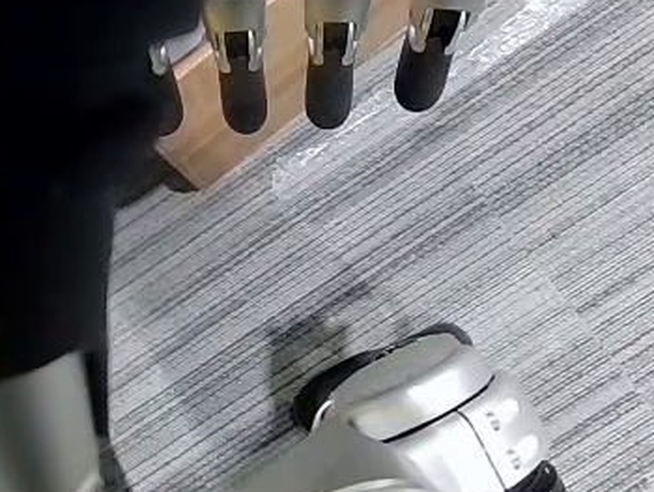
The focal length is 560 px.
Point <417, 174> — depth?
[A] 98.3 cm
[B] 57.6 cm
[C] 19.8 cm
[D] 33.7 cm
B
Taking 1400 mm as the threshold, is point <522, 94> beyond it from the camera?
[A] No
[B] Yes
A
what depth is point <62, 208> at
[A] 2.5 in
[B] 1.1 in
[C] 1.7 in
A
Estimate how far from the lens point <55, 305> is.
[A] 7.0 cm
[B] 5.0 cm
A
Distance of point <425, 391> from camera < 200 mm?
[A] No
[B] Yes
A
